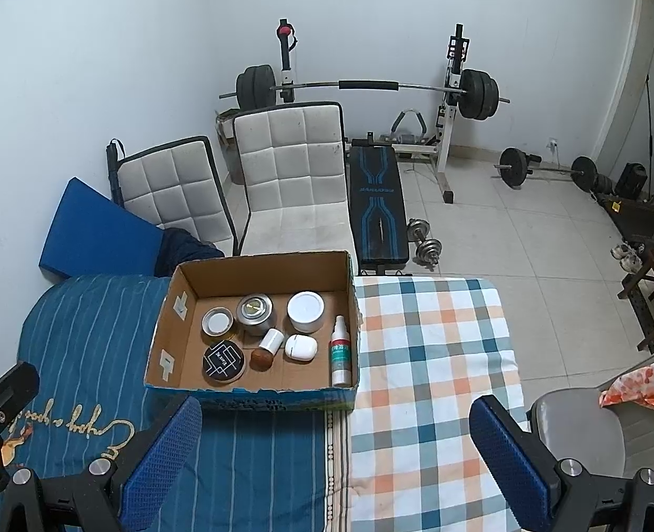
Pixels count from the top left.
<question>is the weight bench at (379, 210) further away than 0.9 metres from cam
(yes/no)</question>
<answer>yes</answer>
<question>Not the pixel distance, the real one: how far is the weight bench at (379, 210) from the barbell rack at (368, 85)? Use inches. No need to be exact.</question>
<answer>29 inches</answer>
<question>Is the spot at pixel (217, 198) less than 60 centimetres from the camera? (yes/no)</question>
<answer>no</answer>
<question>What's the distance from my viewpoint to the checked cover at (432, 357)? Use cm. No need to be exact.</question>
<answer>54 centimetres</answer>
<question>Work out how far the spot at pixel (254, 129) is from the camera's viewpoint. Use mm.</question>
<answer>1083 millimetres</answer>
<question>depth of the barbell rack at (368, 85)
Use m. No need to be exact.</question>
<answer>1.64 metres</answer>
